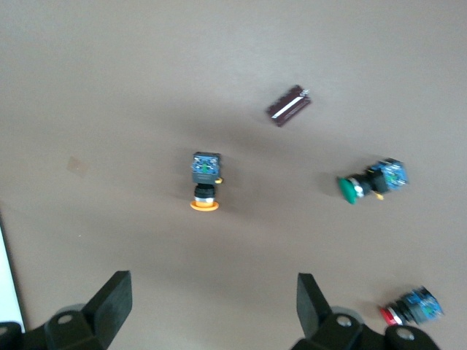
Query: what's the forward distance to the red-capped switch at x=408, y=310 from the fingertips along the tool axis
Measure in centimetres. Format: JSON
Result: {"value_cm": 24.1}
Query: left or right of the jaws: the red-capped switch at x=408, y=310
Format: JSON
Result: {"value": "right"}
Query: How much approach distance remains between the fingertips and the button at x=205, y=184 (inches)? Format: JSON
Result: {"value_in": 9.1}
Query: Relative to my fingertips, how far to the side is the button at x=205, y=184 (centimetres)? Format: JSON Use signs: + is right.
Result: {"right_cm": -2.8}
